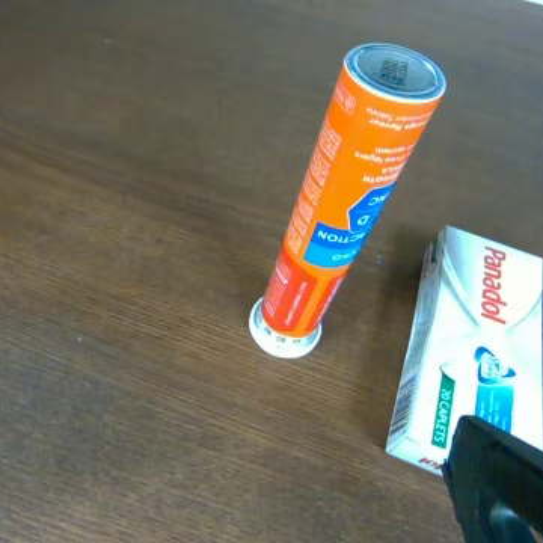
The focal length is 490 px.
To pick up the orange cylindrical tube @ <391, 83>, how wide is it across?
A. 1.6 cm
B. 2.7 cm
B

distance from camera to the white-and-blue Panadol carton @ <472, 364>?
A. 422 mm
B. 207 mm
B

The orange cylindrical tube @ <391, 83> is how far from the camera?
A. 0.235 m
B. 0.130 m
B

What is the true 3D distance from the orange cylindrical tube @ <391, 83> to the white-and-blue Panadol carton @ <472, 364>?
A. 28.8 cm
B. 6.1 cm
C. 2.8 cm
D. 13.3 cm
D

